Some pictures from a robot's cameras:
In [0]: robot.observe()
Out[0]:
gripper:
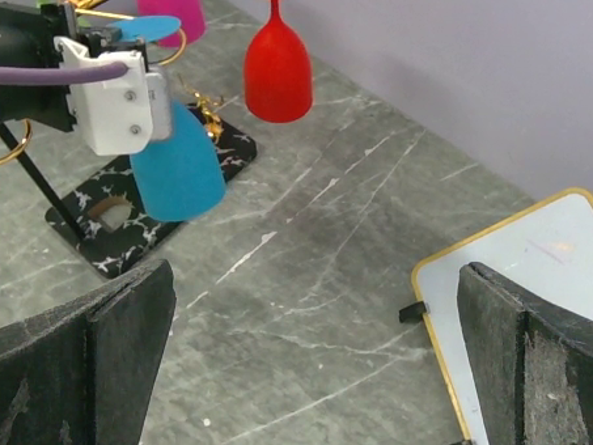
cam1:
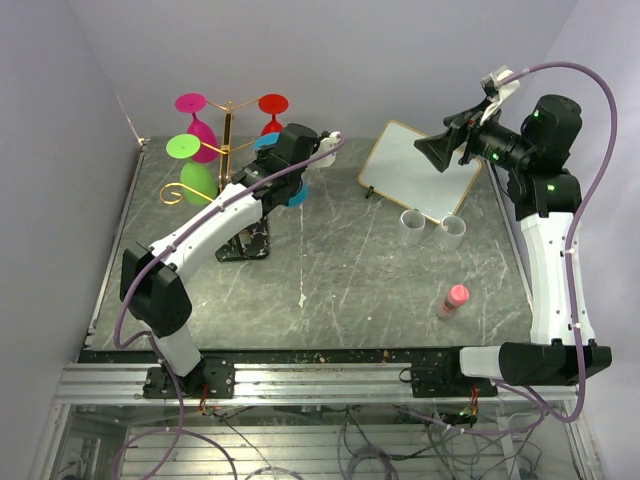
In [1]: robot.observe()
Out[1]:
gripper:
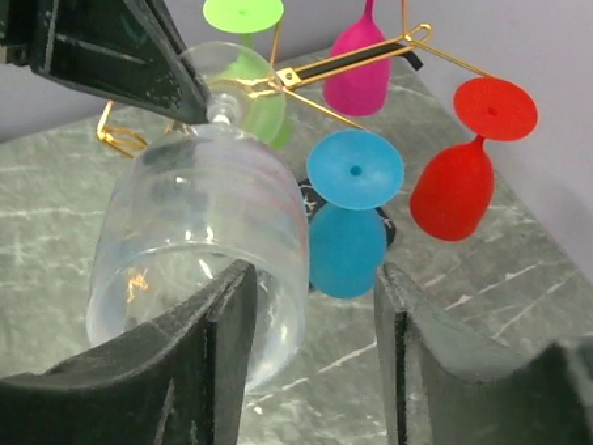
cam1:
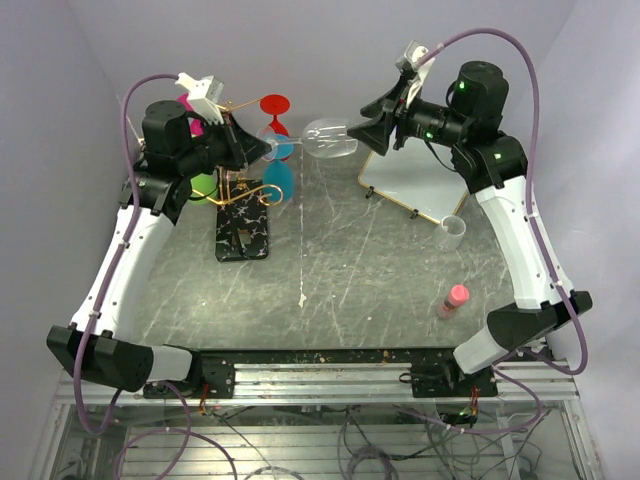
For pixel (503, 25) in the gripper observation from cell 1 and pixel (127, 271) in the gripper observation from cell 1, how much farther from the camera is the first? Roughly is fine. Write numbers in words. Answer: forty-seven centimetres
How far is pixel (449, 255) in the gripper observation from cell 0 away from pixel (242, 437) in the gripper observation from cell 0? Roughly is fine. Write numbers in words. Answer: twenty-nine centimetres
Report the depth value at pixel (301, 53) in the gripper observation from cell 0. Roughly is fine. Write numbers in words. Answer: fifty-five centimetres
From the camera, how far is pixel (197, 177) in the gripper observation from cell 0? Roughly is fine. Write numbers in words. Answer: forty-eight centimetres
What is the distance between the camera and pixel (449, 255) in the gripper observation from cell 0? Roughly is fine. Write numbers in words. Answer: fifty-six centimetres
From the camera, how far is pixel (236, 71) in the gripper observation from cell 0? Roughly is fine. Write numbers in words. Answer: eighty-three centimetres
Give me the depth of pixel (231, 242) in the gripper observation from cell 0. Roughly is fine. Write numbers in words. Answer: sixty-six centimetres
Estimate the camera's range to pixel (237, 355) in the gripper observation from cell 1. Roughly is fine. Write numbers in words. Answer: ten centimetres
